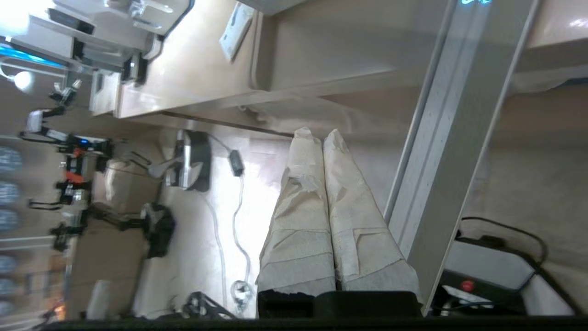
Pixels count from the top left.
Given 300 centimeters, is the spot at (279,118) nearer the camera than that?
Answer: Yes
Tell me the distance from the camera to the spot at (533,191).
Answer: Around 94.2 centimeters
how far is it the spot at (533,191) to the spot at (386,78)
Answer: Around 89.4 centimeters
